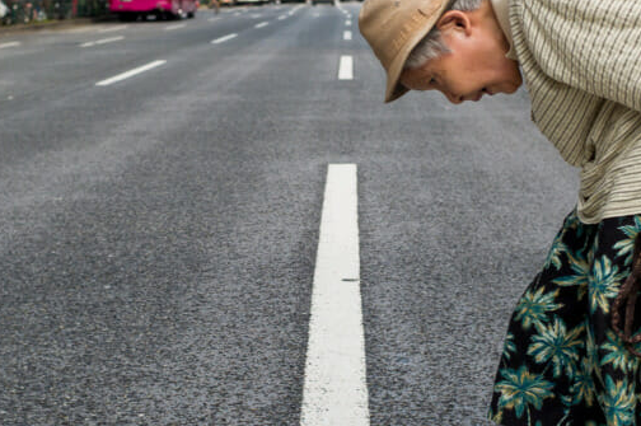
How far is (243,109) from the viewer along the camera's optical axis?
14274 mm

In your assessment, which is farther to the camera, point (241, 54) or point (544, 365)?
point (241, 54)

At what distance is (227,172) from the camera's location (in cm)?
955

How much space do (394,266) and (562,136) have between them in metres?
3.65

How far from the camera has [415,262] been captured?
21.2 feet

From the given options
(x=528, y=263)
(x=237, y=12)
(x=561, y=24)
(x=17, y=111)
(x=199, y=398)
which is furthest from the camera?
(x=237, y=12)

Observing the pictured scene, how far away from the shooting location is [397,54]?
8.57ft

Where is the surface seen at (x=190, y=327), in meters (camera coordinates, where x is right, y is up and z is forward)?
(-0.46, -0.41, 5.22)

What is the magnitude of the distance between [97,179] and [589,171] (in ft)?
22.0

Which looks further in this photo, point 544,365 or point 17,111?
point 17,111

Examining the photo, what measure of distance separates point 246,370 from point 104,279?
1.63 m

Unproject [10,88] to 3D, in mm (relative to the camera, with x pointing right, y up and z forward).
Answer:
(-3601, 1449, 17137)

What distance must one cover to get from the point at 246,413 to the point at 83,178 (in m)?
5.28

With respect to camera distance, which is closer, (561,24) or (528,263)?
(561,24)

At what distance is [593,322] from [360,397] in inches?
67.6

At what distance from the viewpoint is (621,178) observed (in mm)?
2622

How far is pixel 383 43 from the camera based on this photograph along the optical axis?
8.64ft

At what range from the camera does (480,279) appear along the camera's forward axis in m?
6.05

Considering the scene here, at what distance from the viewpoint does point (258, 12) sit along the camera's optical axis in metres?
71.8

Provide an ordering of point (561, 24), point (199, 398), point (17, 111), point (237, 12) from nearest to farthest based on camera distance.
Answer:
point (561, 24)
point (199, 398)
point (17, 111)
point (237, 12)

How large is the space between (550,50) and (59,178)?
7012mm

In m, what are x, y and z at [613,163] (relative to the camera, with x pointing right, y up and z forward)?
(0.52, 0.09, 2.66)

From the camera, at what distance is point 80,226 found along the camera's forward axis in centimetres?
740
